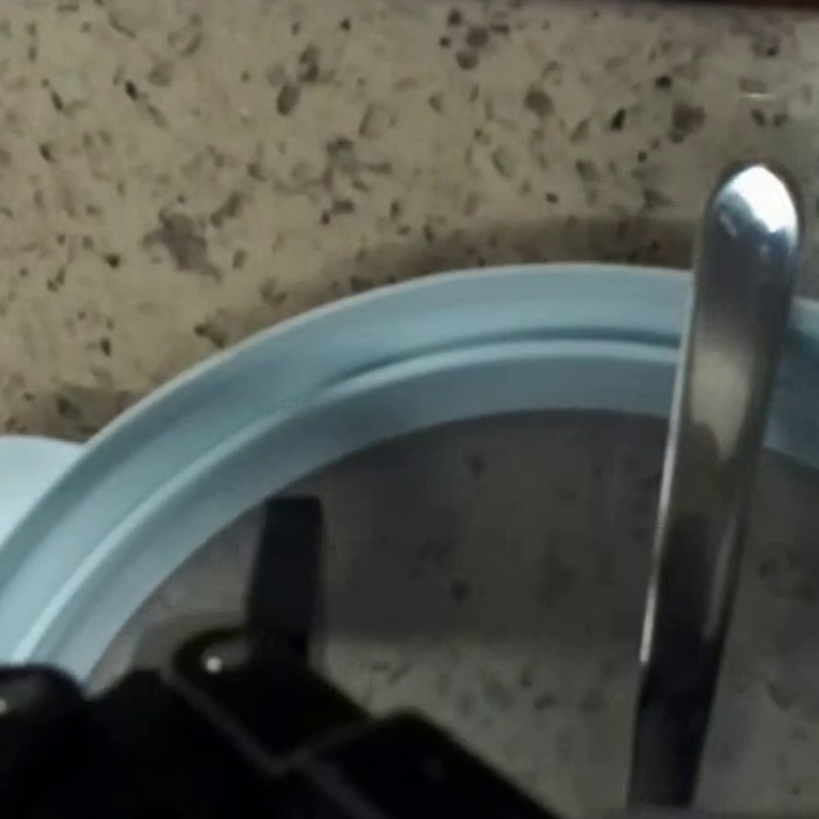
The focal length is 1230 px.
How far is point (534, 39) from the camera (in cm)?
18.1
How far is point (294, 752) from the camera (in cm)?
9.7
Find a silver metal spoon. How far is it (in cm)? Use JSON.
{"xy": [712, 467], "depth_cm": 15.3}
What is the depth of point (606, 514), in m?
0.17
